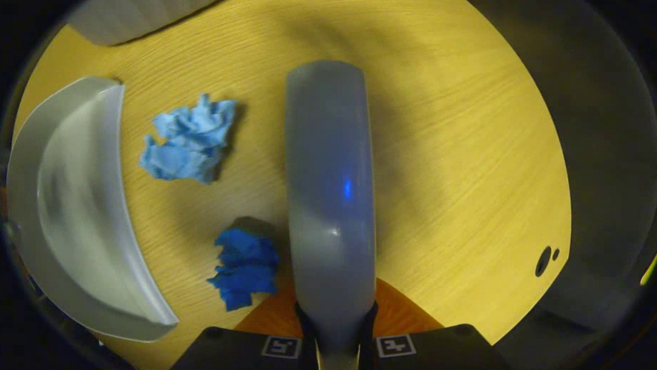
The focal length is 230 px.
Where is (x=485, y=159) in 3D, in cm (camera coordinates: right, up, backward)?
(12.1, 2.3, -14.4)

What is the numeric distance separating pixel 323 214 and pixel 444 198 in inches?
3.90

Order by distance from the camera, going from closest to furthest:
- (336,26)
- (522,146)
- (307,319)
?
(307,319), (336,26), (522,146)

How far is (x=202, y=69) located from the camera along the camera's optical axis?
0.101m

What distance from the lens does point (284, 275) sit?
0.410 feet

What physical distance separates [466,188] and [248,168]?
0.144 m

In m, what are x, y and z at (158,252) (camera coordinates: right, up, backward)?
(-0.107, -0.048, -0.107)

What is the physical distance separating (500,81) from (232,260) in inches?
10.51

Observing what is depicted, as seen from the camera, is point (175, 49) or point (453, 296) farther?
point (453, 296)

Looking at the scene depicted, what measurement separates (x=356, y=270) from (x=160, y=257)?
0.120 m

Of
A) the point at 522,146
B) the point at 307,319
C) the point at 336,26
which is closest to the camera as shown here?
the point at 307,319

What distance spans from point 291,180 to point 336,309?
0.064 m

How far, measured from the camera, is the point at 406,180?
13.3 cm

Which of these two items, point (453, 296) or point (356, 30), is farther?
point (453, 296)

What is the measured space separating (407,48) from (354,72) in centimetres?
8.5

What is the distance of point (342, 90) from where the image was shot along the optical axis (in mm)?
79

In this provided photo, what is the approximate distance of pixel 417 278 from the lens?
0.474 ft

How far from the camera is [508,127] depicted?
0.150m

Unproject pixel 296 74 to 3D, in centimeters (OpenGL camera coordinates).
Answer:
(-1.3, 5.0, -8.0)

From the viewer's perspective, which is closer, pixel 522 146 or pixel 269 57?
pixel 269 57

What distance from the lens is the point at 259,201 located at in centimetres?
11.7

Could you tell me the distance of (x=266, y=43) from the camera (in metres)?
0.106

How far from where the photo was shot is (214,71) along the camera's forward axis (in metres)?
0.103
